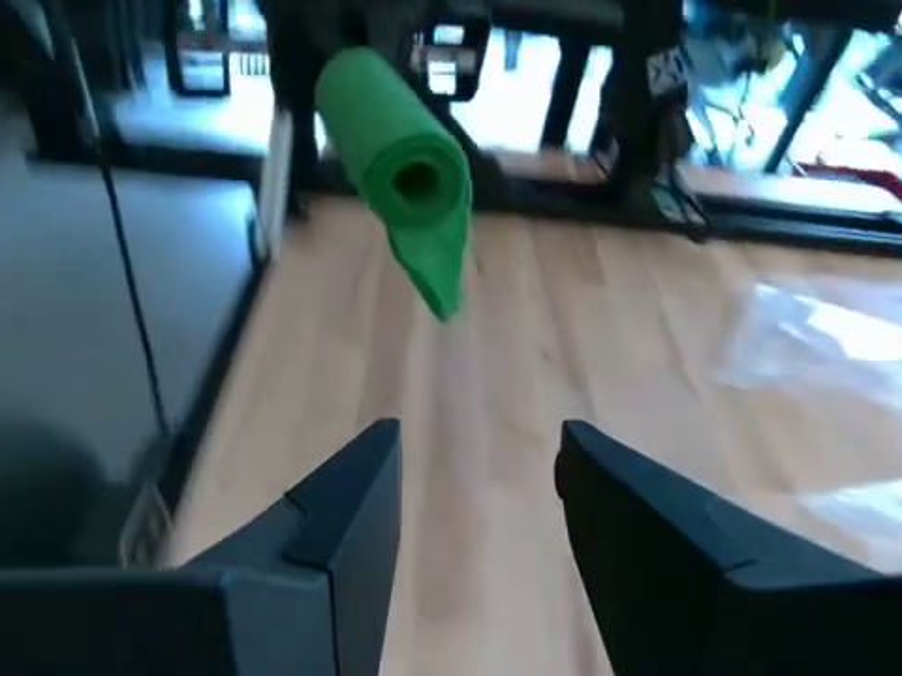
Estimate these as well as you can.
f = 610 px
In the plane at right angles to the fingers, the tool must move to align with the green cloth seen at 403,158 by 0.02 meters to the left and 0.04 meters up.
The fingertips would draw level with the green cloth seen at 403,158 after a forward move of 0.12 meters.
